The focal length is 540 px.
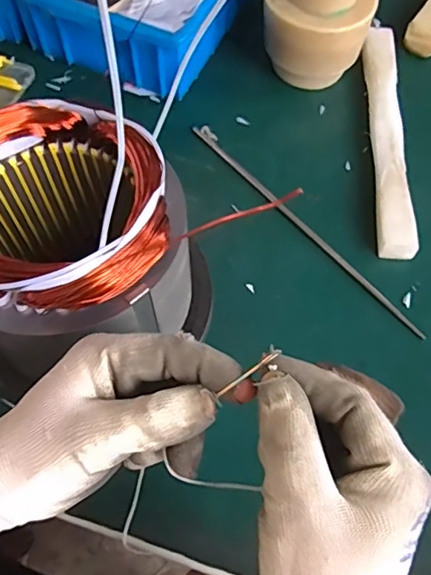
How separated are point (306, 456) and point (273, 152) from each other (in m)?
0.404

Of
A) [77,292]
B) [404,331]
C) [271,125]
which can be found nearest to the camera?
[77,292]

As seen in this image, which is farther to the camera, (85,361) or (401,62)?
(401,62)

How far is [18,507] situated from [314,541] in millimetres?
140

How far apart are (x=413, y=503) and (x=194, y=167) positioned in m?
0.405

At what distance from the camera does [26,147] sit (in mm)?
353

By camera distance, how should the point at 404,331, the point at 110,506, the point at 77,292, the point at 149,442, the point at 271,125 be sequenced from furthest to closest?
the point at 271,125 → the point at 404,331 → the point at 110,506 → the point at 77,292 → the point at 149,442

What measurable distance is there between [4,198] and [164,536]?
10.12 inches

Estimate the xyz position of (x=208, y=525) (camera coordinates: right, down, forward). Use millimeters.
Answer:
(-4, 170, 384)

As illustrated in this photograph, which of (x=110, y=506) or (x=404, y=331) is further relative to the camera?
(x=404, y=331)

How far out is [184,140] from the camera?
0.554 m

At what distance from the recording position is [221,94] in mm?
589

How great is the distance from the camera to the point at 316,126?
575 millimetres

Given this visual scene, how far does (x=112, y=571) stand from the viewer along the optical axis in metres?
1.023

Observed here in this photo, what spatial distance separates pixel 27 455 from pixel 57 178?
20.0 cm

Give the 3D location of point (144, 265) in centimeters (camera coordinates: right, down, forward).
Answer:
(-4.0, -1.2, 30.7)

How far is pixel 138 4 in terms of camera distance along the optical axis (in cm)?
56.5

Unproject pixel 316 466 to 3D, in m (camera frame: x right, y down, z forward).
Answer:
(0.040, 0.071, 0.211)

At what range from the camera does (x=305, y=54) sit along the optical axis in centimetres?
54.2

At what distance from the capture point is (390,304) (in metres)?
0.469

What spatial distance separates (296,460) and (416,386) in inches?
10.38

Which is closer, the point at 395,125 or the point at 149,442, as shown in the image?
the point at 149,442

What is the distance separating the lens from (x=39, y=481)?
24.0 cm
